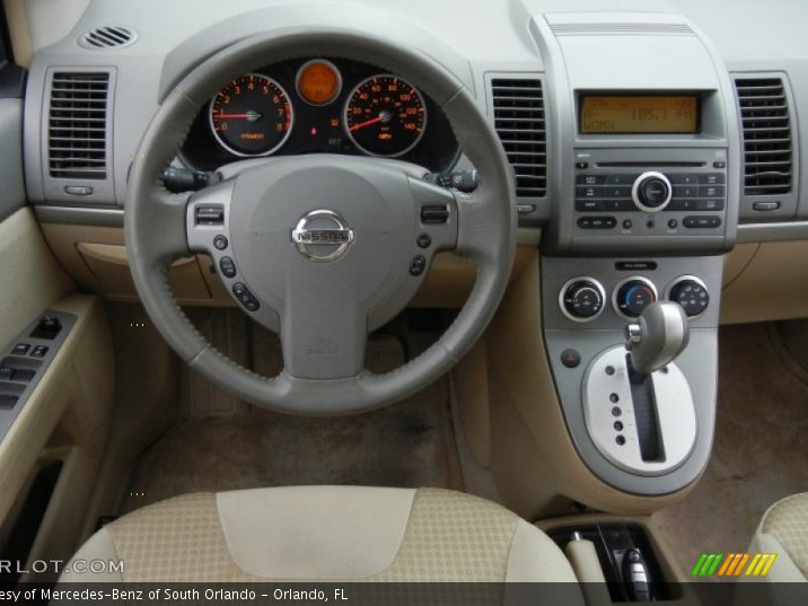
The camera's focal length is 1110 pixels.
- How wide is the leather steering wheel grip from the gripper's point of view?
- 38.1 centimetres
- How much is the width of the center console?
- 21.7 centimetres
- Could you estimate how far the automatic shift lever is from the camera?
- 116.3 centimetres
